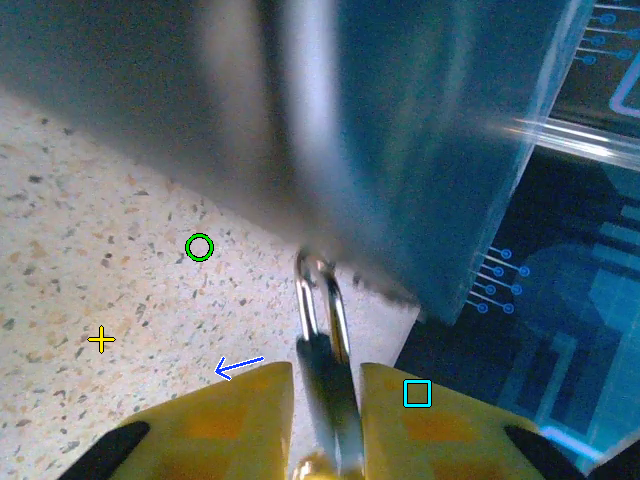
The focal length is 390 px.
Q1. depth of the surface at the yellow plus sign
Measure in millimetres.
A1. 102

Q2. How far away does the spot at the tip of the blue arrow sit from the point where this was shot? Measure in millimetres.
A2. 159

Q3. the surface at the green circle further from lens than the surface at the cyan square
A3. yes

